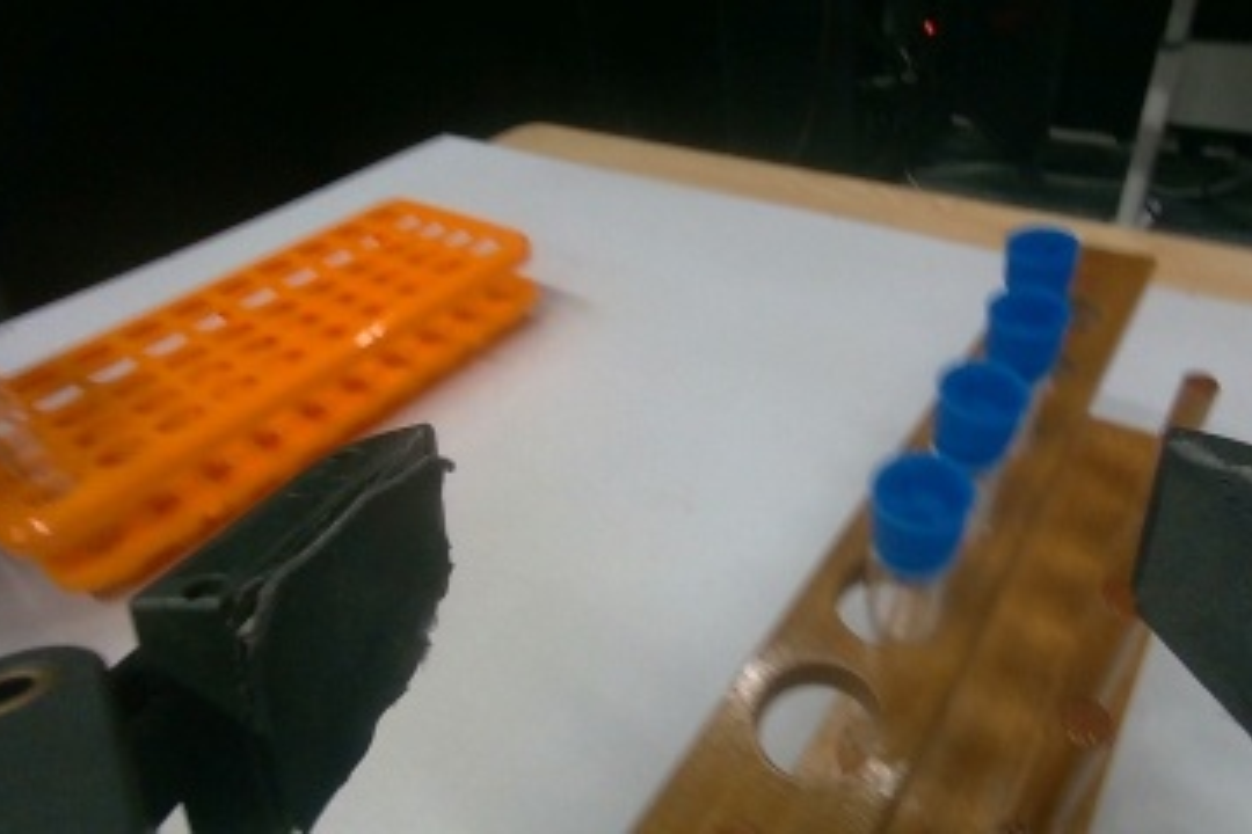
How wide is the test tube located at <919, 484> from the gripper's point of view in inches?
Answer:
0.5 inches.
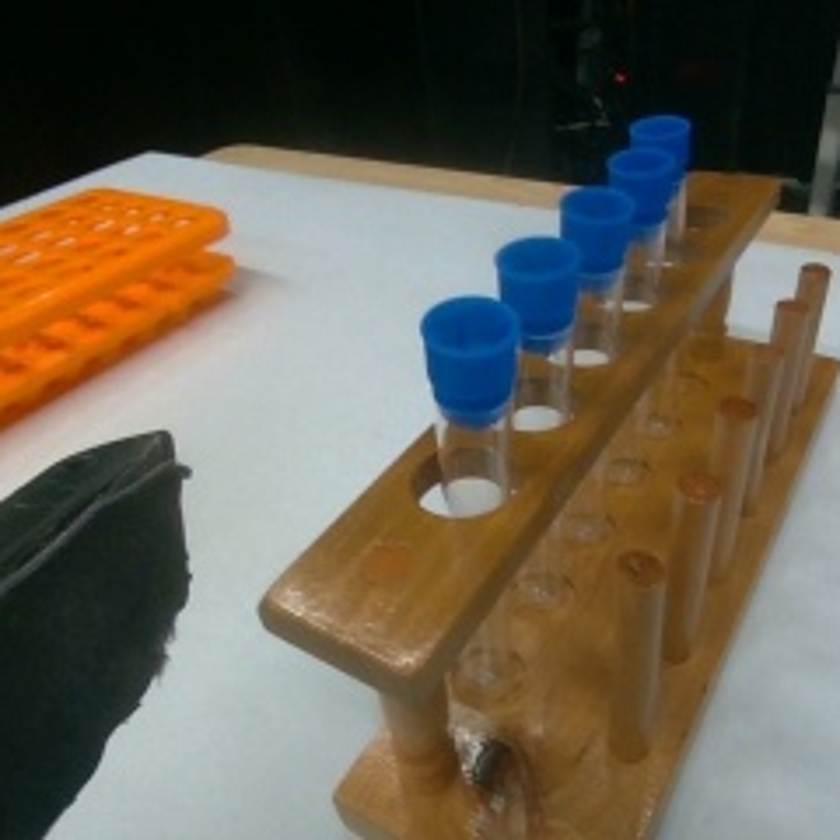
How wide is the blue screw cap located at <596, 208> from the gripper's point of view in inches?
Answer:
0.6 inches.
